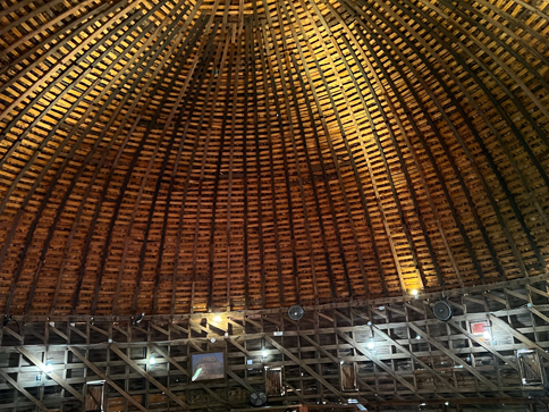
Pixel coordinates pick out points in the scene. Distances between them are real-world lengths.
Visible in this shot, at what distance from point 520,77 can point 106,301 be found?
16.2 meters

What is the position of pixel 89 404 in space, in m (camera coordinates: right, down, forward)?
(-6.60, 7.09, 17.04)

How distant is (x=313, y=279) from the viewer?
18814 millimetres

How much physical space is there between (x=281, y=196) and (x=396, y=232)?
14.9 feet

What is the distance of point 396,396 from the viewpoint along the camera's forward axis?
17479 millimetres

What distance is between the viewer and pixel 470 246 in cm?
1629

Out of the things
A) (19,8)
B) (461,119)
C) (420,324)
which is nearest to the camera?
(19,8)

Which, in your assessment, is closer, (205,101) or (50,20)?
(50,20)

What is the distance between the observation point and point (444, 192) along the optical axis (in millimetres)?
15968

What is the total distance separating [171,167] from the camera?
55.9 feet

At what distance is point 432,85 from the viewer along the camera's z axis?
13.9m

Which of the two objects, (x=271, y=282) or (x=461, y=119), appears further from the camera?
(x=271, y=282)

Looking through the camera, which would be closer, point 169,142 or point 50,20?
point 50,20

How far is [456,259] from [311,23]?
32.0 ft

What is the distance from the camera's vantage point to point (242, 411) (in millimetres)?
14100

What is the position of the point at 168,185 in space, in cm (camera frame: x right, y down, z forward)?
(-389, -75, 1743)

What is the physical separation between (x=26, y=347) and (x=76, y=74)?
9.86 m

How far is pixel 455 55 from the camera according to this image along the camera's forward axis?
499 inches

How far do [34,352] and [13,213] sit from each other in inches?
199

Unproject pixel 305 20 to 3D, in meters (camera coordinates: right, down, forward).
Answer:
(0.90, -5.32, 13.42)

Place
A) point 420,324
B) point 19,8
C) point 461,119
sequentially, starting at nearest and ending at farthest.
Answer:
point 19,8 → point 461,119 → point 420,324

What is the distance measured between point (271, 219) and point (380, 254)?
14.6 feet

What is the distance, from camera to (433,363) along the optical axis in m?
17.2
